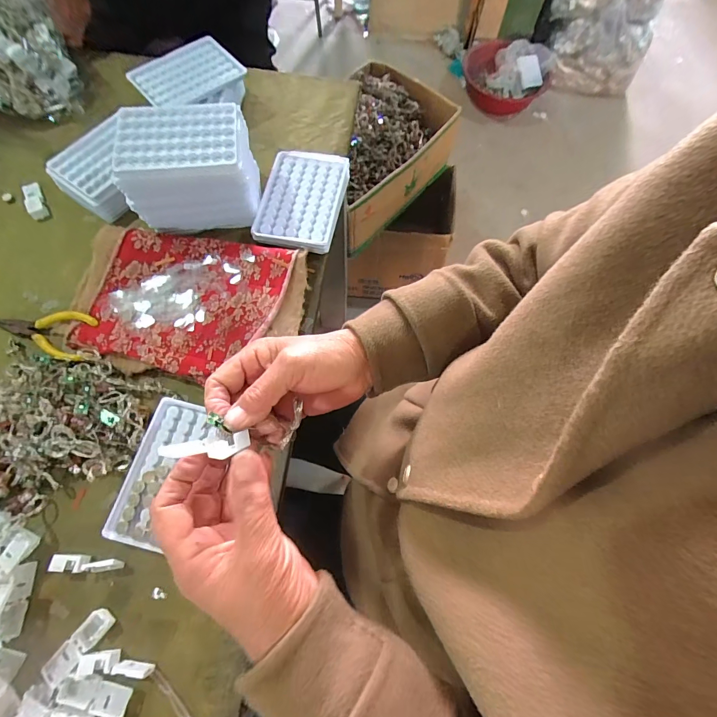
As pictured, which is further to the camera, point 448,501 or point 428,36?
point 428,36

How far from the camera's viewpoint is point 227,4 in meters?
0.783

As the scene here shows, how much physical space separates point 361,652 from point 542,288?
0.235 m

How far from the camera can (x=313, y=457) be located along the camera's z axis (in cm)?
61.1

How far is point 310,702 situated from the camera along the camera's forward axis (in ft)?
0.593

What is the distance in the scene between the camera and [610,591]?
0.465 feet

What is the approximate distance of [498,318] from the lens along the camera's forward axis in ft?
0.993

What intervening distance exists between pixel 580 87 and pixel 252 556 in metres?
2.009

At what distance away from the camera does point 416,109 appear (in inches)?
35.36

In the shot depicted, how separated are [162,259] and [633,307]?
0.437 meters

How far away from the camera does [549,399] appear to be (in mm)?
195

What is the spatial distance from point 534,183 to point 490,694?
5.644 ft

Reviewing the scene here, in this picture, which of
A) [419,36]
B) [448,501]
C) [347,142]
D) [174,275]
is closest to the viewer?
[448,501]

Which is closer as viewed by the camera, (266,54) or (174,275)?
(174,275)

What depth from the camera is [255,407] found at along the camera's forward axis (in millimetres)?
244

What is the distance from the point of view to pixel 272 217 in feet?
1.433

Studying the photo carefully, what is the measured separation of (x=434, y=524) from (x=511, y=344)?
12.4 centimetres

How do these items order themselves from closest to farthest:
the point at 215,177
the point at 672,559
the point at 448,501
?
1. the point at 672,559
2. the point at 448,501
3. the point at 215,177

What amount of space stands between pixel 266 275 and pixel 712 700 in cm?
41.8

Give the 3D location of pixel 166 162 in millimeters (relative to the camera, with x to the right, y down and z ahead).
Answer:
(-189, -193, 358)

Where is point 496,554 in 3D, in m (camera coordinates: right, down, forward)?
(0.076, 0.108, 0.201)

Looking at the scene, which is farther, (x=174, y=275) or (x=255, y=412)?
(x=174, y=275)

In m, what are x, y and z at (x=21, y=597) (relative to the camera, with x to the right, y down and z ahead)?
(-0.285, 0.202, 0.308)
